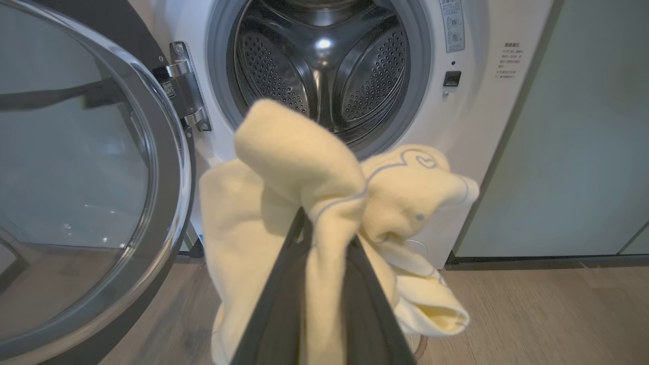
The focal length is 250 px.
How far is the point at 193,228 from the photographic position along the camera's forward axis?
576 mm

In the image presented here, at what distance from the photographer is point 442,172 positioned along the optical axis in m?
0.107

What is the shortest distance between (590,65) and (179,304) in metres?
0.922

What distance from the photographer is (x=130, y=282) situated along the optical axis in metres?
0.254

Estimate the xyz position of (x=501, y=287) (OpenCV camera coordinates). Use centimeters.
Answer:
(44.7, 27.6, 60.6)

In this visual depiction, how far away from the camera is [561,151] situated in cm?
40.8

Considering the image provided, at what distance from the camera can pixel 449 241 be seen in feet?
1.821

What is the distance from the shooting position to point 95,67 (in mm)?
232

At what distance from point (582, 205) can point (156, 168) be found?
76.3 cm

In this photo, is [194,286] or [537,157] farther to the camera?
[194,286]

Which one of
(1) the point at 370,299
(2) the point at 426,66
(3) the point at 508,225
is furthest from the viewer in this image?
(3) the point at 508,225

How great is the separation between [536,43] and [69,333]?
593 millimetres

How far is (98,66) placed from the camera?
231 mm

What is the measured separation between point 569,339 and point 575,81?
1.782ft

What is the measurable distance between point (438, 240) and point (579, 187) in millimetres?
282

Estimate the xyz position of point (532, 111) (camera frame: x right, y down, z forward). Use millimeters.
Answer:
(323, -104, 369)

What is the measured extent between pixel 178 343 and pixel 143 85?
22.47 inches

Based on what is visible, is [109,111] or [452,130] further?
[452,130]

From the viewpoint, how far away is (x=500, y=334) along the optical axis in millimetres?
518

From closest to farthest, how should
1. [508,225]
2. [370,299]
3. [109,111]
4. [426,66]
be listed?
[370,299], [109,111], [426,66], [508,225]

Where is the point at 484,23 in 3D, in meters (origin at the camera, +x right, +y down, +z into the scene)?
(0.210, -0.201, 0.309)

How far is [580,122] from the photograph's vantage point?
376 millimetres
